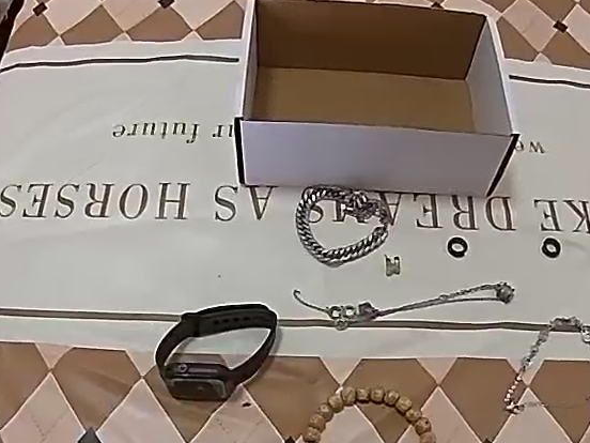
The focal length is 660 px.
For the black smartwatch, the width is 7 cm.
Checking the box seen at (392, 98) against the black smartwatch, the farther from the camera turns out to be the box.
